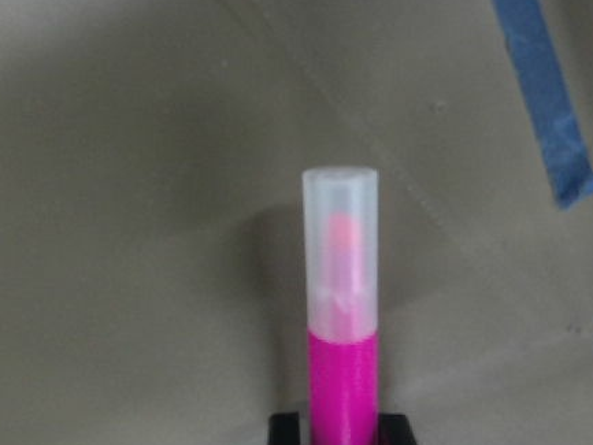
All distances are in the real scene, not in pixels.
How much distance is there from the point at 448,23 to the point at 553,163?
41 mm

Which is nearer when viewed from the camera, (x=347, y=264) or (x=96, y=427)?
(x=347, y=264)

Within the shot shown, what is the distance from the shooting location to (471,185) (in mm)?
152

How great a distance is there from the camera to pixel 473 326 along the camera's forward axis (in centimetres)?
15.8

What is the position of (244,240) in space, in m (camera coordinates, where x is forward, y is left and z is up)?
(0.154, 0.013, -0.004)

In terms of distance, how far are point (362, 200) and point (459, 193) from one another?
0.03 meters

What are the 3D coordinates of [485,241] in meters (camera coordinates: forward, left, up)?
(0.155, -0.046, -0.005)

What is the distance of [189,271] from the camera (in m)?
0.15

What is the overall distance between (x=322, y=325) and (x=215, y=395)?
37mm

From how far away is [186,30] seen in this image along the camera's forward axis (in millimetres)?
145

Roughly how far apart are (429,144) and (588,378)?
7.2 centimetres

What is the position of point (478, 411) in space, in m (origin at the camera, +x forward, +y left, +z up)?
(0.162, -0.046, -0.048)

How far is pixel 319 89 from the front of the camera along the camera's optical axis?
14.8 cm

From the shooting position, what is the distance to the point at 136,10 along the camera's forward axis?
14.5cm

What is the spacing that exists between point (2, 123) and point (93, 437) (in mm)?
82

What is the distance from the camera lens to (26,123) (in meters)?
0.15

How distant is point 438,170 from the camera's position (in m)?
0.15

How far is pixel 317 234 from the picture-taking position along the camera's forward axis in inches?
5.66

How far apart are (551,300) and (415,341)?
35 mm
